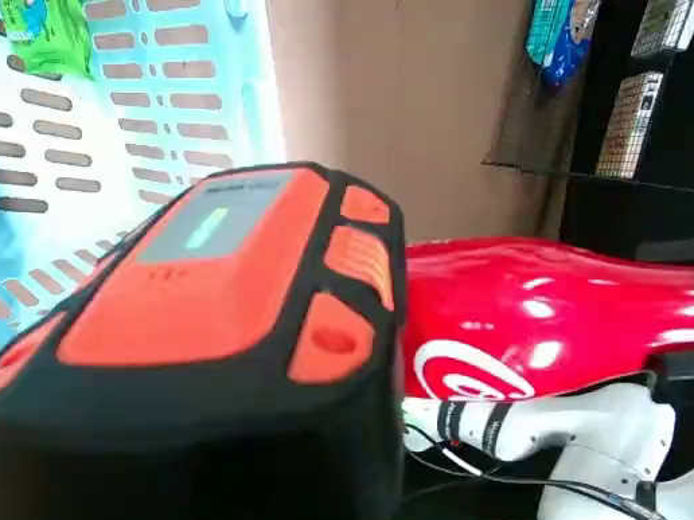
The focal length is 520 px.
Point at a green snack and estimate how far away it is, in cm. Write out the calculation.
Position in the image: (47, 30)
Opposite edges: (8, 38), (89, 38)
Apparent span = 89 - 8 = 81 px
Physical span: about 5.2 cm
Distance = focal length * physical span / apparent span = 520 * 5.2 / 81 = 33.4 cm
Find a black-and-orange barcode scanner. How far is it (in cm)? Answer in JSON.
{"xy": [182, 444], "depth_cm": 5.5}
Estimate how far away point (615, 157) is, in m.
0.87
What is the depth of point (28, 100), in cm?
38.1
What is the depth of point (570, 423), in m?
0.72
